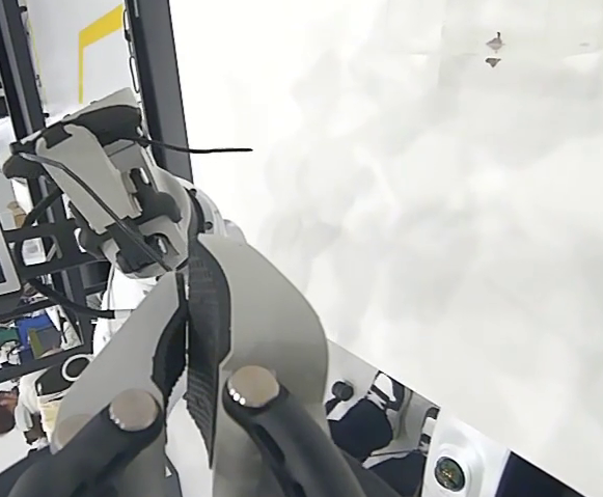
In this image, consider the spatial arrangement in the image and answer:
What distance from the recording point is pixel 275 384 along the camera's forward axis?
83 millimetres

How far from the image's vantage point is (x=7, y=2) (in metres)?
0.744

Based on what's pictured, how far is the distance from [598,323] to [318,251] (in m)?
0.240

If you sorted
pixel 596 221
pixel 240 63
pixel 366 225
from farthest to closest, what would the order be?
pixel 240 63 → pixel 366 225 → pixel 596 221

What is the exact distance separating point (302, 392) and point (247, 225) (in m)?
0.493

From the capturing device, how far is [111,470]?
0.071m

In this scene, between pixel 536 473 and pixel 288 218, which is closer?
pixel 288 218

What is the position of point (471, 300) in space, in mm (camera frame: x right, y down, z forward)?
(107, 36, 350)

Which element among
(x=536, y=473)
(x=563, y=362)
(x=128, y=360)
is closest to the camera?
(x=128, y=360)

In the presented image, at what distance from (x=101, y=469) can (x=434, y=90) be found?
0.308m

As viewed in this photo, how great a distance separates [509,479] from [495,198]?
0.421 m

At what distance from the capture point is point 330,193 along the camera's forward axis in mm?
440

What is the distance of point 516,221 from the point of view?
30.8cm

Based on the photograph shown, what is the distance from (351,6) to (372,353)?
280mm

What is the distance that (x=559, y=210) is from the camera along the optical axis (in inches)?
11.26

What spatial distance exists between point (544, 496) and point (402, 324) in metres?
0.363

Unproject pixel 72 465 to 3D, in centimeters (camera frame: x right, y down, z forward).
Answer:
(-3.4, 3.3, 6.9)

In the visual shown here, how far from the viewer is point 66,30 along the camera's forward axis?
113.15 inches

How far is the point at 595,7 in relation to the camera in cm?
24.3

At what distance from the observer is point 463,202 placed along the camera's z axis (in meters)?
0.335

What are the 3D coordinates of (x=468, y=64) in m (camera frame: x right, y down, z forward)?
(0.093, -0.103, 0.303)

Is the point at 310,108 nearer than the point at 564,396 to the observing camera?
No

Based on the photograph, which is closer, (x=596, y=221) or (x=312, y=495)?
(x=312, y=495)
